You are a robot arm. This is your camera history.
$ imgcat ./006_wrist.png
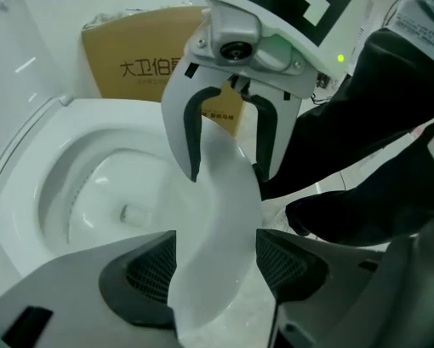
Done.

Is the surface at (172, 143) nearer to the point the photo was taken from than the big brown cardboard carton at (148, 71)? yes
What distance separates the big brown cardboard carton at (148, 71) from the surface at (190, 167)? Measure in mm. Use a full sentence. The estimated distance from the surface at (190, 167) to the big brown cardboard carton at (148, 71) is 585 mm.
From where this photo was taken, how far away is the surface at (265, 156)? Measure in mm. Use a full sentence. In camera coordinates, the surface at (265, 156) has a depth of 129 mm.
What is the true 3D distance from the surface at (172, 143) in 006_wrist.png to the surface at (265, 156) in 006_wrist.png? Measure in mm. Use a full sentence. The distance of the surface at (172, 143) in 006_wrist.png from the surface at (265, 156) in 006_wrist.png is about 95 mm.
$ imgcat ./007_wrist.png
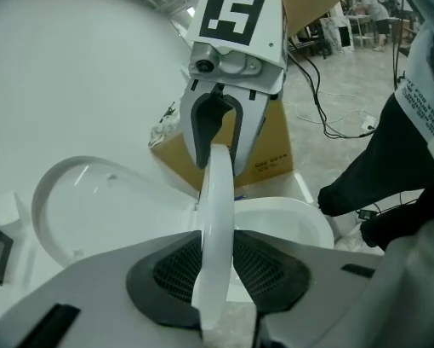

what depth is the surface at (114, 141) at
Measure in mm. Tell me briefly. The surface at (114, 141) is at a depth of 564 mm.
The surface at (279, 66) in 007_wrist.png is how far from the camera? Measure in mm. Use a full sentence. The camera's distance to the surface at (279, 66) in 007_wrist.png comes out to 87 mm.
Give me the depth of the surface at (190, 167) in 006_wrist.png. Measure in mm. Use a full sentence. The estimated depth of the surface at (190, 167) in 006_wrist.png from the camera is 133 mm.
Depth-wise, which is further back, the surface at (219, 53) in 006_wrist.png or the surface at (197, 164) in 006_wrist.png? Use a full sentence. Between the surface at (197, 164) in 006_wrist.png and the surface at (219, 53) in 006_wrist.png, the one that lies farther from the camera is the surface at (197, 164) in 006_wrist.png.
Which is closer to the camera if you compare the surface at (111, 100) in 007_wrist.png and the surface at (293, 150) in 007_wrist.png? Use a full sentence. Looking at the surface at (111, 100) in 007_wrist.png and the surface at (293, 150) in 007_wrist.png, the camera sits closer to the surface at (111, 100) in 007_wrist.png.
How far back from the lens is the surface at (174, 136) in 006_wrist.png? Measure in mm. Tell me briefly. The depth of the surface at (174, 136) in 006_wrist.png is 119 mm.
